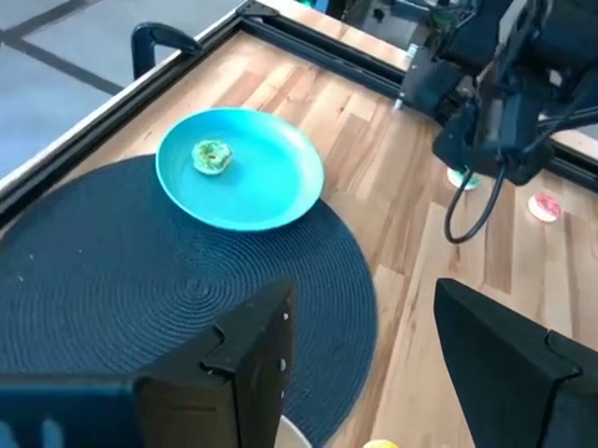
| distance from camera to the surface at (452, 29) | 58 cm |
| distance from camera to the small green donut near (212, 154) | 52 cm |
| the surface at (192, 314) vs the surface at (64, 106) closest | the surface at (192, 314) |
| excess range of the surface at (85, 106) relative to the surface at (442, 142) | 131 cm |
